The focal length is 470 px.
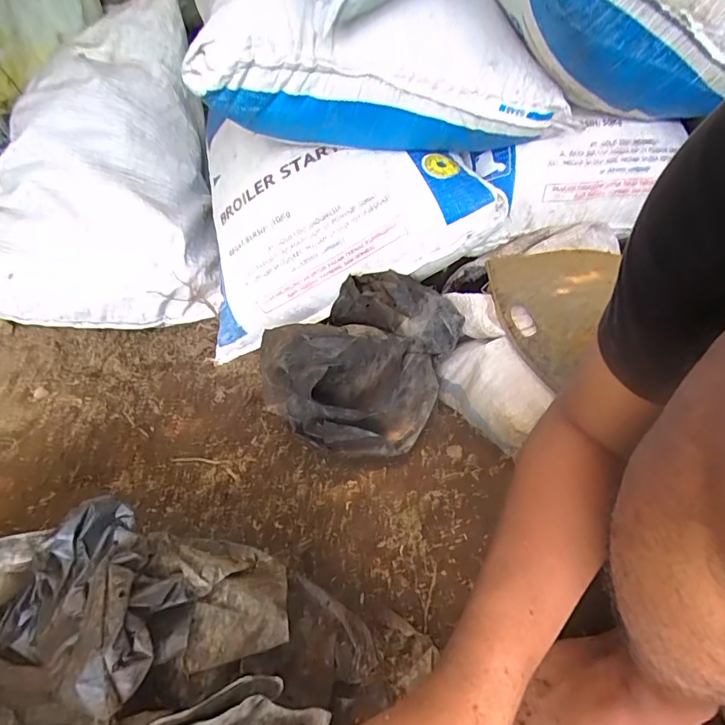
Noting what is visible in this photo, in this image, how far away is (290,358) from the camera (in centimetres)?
62.1

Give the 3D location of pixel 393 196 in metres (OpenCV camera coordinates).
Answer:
(0.047, -0.252, 0.719)

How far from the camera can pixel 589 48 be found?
0.60 metres

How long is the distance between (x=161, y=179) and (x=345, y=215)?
1.565 ft

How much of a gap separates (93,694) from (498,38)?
0.85 meters

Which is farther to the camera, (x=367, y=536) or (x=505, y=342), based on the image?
(x=505, y=342)

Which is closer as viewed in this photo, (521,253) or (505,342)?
(505,342)

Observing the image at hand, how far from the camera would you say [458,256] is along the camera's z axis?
30.74 inches

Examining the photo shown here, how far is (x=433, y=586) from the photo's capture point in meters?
0.51

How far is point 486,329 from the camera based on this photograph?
0.69 meters

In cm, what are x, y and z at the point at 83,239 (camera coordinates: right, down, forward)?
(-53.1, -23.3, 89.7)

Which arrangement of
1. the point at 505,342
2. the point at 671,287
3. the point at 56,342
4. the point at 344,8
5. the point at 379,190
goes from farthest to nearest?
the point at 56,342 > the point at 379,190 > the point at 505,342 > the point at 344,8 > the point at 671,287

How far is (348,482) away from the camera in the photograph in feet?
2.19

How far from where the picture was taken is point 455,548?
53.0 centimetres

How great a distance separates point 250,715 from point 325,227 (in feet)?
1.96

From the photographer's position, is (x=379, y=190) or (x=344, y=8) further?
(x=379, y=190)

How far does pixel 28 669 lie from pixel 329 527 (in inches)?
12.97

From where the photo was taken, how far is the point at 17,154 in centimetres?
91.4

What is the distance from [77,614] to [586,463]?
16.66 inches

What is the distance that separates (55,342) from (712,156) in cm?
102.8

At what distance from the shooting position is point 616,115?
2.564 feet

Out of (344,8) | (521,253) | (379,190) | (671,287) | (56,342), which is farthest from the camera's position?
(56,342)

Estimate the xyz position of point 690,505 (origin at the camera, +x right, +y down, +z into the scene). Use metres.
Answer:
(0.103, 0.045, 0.148)
